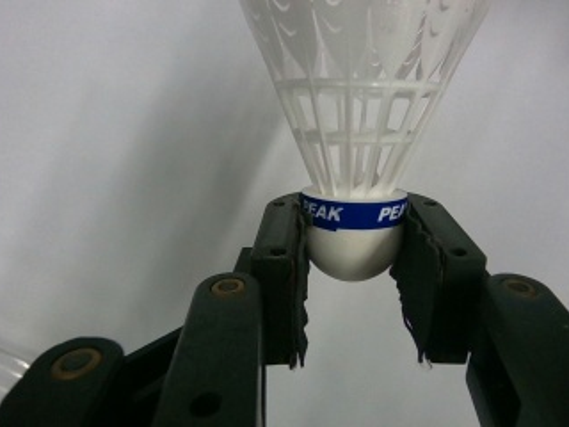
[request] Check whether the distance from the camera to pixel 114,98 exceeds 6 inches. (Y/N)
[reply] Y.
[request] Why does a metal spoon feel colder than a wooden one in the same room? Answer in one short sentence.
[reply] Metal conducts heat away from your hand faster than wood does.
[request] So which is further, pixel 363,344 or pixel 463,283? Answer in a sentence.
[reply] Depth comparison of pixel 363,344 and pixel 463,283: the farther is pixel 363,344.
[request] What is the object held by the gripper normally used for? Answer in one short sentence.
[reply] It is hit back and forth over a net with rackets in badminton.
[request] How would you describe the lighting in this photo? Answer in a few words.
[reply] Dim, soft and greyish
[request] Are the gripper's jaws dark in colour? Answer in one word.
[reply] Yes
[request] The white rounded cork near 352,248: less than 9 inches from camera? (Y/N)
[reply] Y.
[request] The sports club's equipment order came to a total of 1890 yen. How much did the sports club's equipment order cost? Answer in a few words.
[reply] 1890 yen
